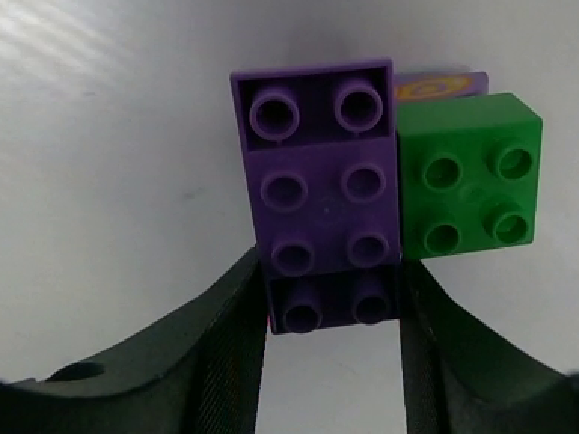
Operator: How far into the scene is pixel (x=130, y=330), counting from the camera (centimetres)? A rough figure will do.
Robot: It's 19 cm away.
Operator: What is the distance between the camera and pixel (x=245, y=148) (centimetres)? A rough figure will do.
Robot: About 12 cm from the camera.
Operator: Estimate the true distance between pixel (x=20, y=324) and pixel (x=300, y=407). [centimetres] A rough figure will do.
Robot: My estimate is 10 cm.
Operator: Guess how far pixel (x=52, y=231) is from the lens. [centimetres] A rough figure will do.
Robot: 17 cm, roughly.
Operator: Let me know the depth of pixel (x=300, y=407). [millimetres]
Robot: The depth is 218 mm.
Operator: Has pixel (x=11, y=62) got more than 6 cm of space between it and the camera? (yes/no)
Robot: Yes
